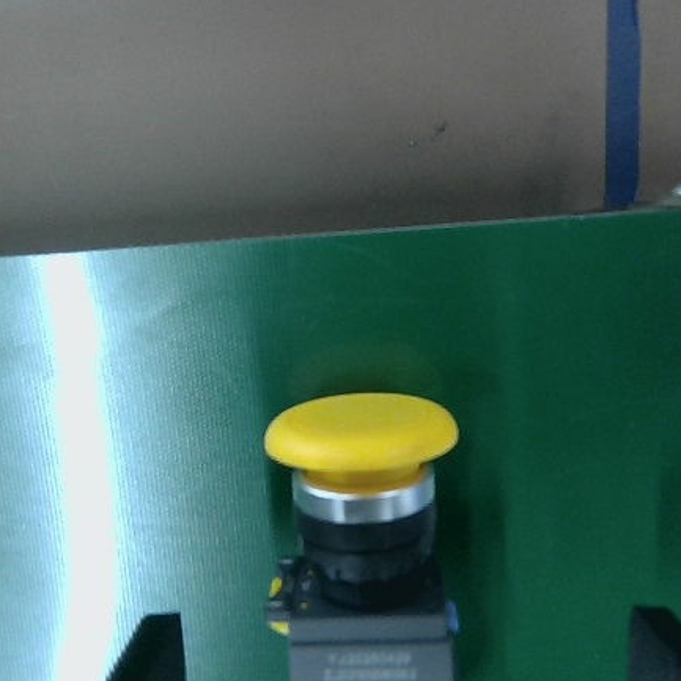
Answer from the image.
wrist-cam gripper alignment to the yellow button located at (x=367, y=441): 0.8 cm left; 4.3 cm up
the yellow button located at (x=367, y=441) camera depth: 14.7 cm
